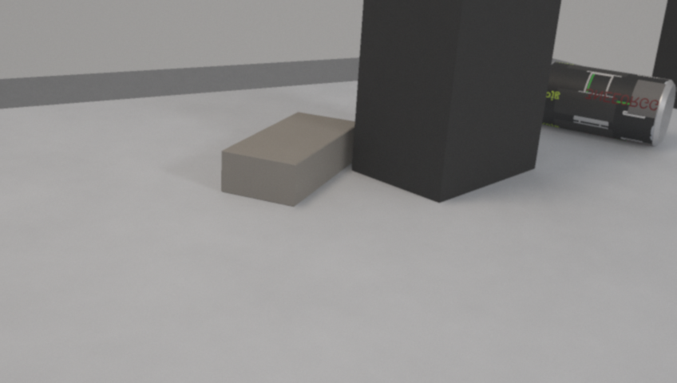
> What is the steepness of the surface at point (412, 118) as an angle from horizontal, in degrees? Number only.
90
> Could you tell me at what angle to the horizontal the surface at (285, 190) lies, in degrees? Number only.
90
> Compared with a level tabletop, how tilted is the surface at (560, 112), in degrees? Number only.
71
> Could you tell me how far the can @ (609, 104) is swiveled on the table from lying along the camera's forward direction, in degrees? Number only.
59
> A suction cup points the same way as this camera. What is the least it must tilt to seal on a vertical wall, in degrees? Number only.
20
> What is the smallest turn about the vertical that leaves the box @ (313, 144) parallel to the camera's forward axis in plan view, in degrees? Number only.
21
